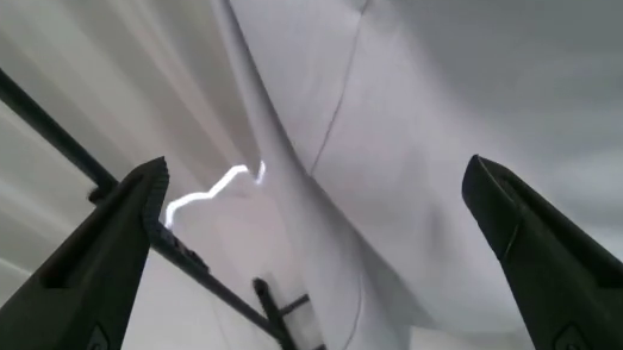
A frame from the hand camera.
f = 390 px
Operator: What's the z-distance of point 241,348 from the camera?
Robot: ~41.1 inches
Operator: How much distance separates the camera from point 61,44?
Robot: ~34.1 inches
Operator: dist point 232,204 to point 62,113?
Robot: ~23.5 inches
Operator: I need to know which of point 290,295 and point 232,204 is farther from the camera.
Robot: Point 232,204
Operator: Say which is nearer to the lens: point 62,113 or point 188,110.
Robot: Point 62,113
